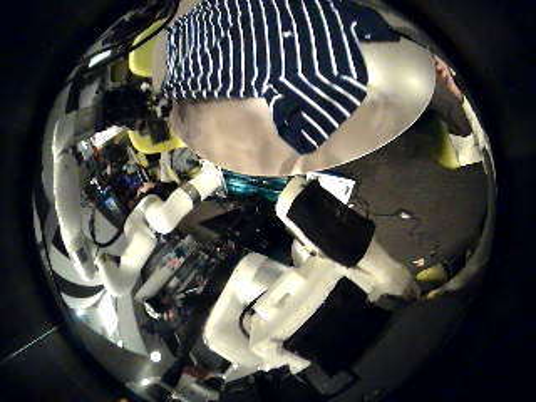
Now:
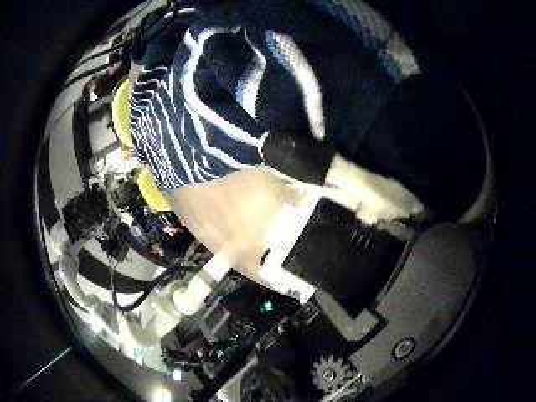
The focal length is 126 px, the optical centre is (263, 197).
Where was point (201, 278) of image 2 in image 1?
[184, 191]
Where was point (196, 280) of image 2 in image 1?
[177, 193]
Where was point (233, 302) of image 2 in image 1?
[216, 223]
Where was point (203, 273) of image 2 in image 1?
[187, 185]
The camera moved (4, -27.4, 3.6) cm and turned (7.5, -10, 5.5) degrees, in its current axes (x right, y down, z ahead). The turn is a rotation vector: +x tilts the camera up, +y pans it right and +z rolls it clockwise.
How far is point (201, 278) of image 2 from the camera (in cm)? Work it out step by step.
In image 1: (184, 191)
Lens distortion: too large to triangulate
Depth ≈ 42.1 cm
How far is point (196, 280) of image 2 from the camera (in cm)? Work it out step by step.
In image 1: (177, 193)
Lens distortion: too large to triangulate
Depth ≈ 41.3 cm
